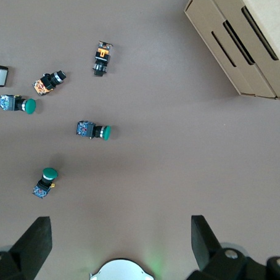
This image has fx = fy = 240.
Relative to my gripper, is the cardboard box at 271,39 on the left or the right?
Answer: right
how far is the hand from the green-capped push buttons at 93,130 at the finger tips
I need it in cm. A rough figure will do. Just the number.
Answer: 44
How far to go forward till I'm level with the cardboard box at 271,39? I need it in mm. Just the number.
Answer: 175
